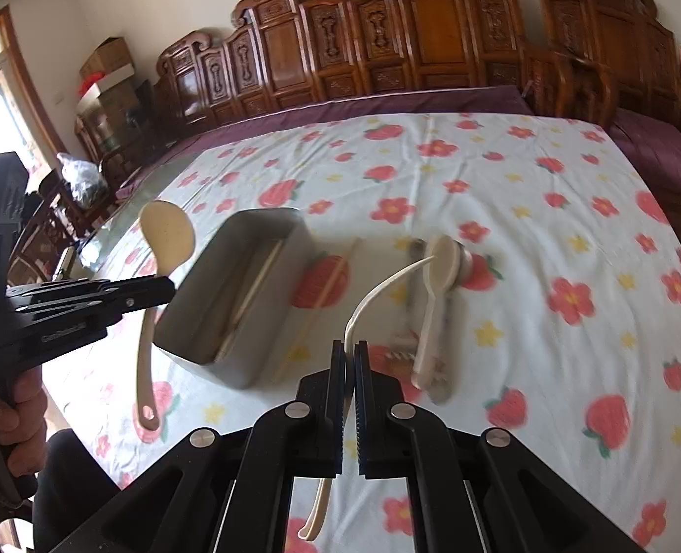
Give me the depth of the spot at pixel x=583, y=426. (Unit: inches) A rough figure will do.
6
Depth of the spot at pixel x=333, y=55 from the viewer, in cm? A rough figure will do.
106
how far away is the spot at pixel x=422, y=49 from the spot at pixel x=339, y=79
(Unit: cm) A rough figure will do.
39
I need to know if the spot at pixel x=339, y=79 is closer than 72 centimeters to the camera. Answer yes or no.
no
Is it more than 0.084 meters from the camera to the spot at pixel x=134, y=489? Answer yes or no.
no
